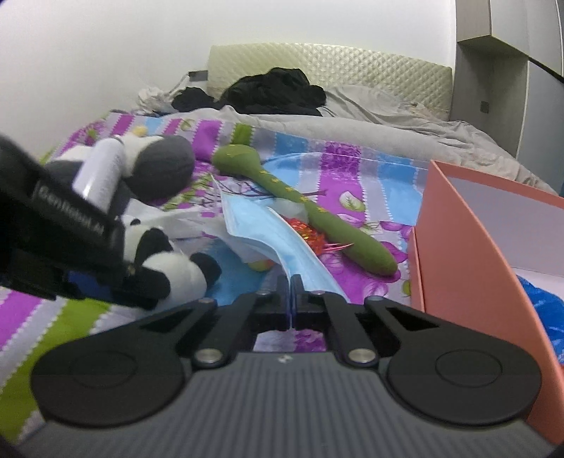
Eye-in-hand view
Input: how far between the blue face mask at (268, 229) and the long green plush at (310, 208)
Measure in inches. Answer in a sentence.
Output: The blue face mask at (268, 229) and the long green plush at (310, 208) are 5.8 inches apart.
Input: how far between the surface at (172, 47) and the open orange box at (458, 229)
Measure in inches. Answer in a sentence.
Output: The surface at (172, 47) and the open orange box at (458, 229) are 94.3 inches apart.
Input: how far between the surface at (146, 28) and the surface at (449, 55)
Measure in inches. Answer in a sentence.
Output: The surface at (146, 28) and the surface at (449, 55) are 92.3 inches apart.
